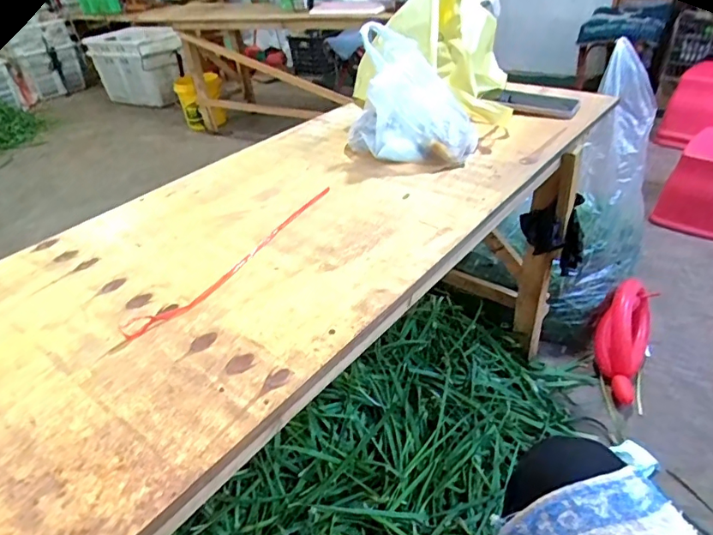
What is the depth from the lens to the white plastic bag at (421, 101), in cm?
72.9
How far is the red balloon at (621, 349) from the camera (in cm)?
110.6
